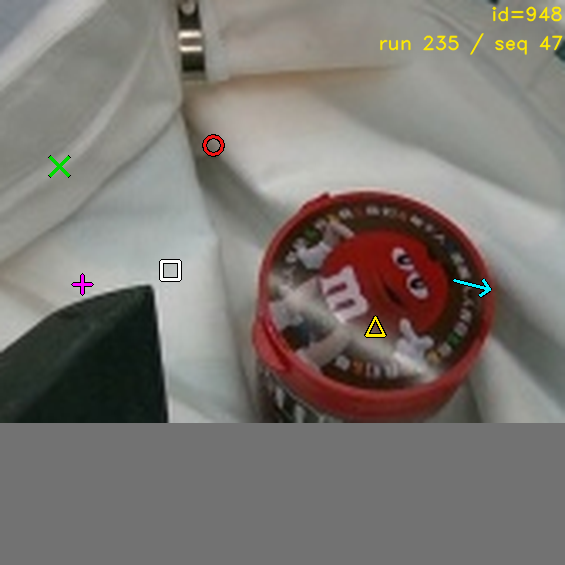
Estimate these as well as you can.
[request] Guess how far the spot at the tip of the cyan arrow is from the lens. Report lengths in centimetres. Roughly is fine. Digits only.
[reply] 20
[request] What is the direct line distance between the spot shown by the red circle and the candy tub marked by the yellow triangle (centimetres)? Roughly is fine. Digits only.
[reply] 12
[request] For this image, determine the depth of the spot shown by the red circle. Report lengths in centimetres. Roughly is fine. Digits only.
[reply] 28
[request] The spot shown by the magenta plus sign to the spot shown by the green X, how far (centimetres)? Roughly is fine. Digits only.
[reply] 4
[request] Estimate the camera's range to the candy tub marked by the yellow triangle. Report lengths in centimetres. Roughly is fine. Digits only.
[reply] 19
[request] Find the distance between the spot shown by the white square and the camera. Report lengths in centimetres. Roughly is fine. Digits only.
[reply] 25
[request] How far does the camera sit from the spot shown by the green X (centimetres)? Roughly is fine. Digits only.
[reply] 23
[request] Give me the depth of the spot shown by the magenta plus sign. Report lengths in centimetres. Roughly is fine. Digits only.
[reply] 25
